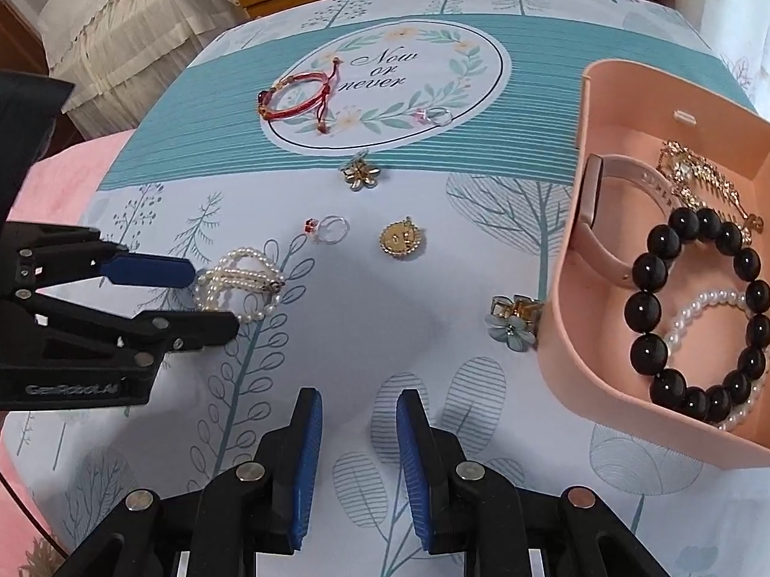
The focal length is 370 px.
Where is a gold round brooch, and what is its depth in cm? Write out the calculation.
Pixel: (401, 242)
Edges: (383, 250), (418, 227)
Span in the image = √((418 - 383)² + (250 - 227)²) = 42 px
True span ≈ 2.0 cm
Distance = focal length · true span / span in the image = 370 · 2.0 / 42 = 17.6 cm
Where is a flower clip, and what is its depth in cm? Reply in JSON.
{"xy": [513, 322], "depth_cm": 13.9}
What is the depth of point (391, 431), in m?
0.14
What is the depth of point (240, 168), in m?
0.25
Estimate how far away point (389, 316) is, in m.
0.16
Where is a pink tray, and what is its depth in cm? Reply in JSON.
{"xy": [571, 283], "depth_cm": 13.7}
